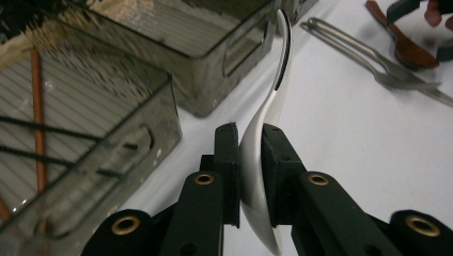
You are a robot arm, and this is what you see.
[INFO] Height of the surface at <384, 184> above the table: 0 mm.
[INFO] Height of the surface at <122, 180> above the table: 30 mm.
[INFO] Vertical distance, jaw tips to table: 93 mm.
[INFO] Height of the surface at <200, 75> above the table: 57 mm.
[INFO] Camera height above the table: 190 mm.
